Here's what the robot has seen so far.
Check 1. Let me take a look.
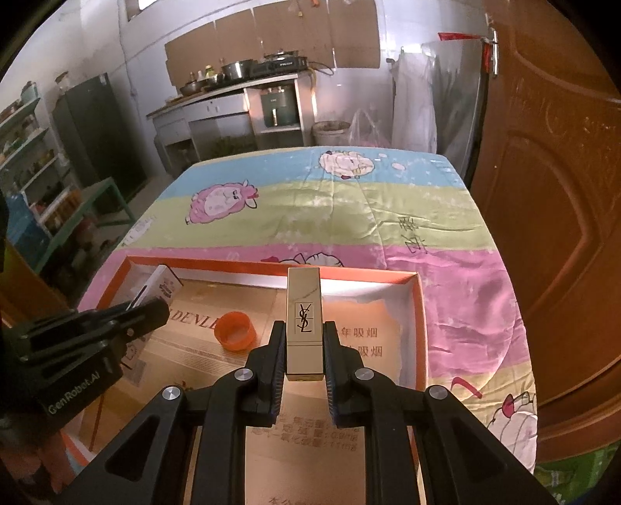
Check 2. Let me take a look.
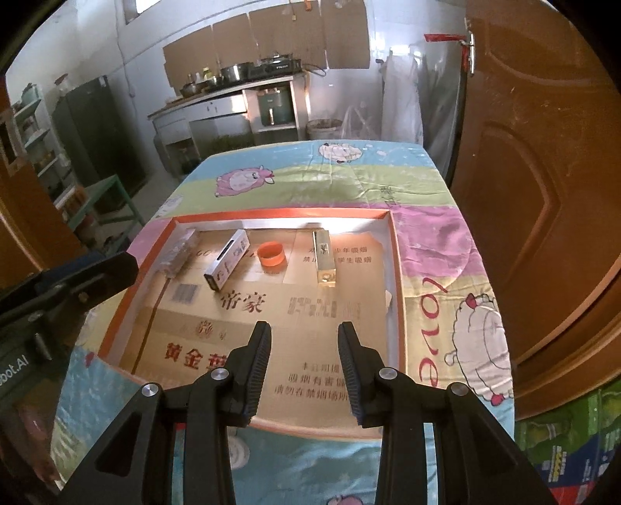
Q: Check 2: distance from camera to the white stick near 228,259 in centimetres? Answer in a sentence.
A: The white stick near 228,259 sits about 24.8 cm away.
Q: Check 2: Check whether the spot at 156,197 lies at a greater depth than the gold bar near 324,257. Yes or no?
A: yes
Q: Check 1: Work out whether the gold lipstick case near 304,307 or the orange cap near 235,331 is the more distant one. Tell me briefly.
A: Probably the orange cap.
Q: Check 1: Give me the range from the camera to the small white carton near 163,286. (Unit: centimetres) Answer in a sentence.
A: The depth is 14.7 cm.
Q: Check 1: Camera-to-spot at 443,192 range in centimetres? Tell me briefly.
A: Around 28.0 cm.
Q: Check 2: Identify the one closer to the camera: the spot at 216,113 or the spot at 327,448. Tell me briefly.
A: Looks like the spot at 327,448.
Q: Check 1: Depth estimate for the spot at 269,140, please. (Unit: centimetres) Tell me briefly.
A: About 146.9 cm.
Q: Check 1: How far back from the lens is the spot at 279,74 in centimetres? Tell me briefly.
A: Estimated at 104.0 cm.
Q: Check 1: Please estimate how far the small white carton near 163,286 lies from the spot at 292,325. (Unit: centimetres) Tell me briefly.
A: About 10.1 cm, straight-line.
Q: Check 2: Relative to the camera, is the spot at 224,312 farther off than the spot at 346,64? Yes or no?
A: no
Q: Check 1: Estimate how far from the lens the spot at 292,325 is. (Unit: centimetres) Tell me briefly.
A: 11.2 cm from the camera.
